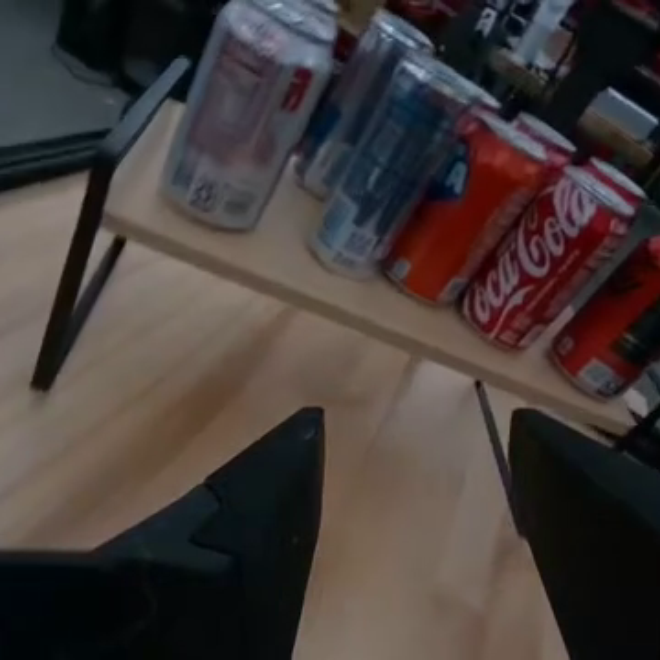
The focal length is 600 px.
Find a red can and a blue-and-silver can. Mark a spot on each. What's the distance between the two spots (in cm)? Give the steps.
Red can: at (565, 239), depth ~ 37.3 cm
Blue-and-silver can: at (406, 140), depth ~ 34.1 cm
Offset across the image ~ 11.5 cm
Depth offset = 37.3 - 34.1 = 3.2 cm
Distance = sqrt(offset across the image**2 + depth offset**2) = sqrt(11.5**2 + 3.2**2) = 11.9 cm
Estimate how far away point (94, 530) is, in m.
0.339
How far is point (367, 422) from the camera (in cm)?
53.3
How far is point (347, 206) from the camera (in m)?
0.364
